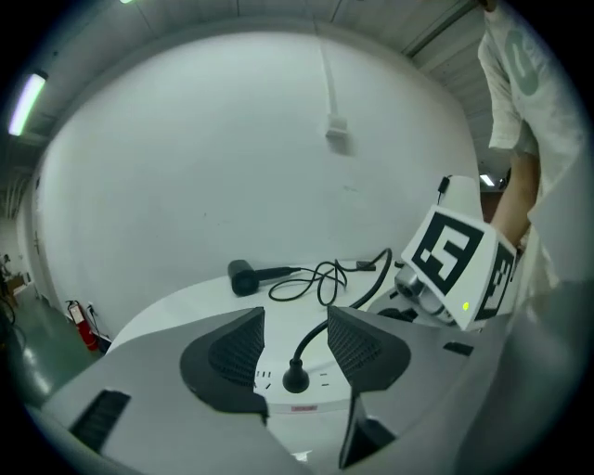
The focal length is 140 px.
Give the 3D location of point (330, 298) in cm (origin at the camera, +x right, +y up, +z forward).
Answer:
(8.2, -14.7, 32.2)

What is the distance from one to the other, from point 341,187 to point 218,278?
0.571 m

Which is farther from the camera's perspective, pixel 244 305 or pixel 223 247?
pixel 223 247

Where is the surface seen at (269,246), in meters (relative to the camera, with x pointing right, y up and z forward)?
(-0.107, -0.030, 0.532)

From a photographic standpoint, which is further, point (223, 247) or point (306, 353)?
point (223, 247)

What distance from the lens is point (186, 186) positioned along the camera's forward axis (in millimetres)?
442

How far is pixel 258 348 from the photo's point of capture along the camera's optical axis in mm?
97

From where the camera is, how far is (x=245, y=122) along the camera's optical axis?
17.39 inches

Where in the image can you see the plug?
[295,377]

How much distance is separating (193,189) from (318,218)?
50.6 centimetres

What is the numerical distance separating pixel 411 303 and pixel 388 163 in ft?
2.319

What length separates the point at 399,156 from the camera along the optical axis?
0.572m

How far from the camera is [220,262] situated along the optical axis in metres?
0.505

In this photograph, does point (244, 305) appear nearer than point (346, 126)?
Yes

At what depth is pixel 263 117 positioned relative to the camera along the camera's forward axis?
0.449m

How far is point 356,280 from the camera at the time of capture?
1.312 feet

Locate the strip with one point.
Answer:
(311, 394)

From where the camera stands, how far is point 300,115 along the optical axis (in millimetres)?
470

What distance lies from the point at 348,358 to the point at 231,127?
69.8 cm
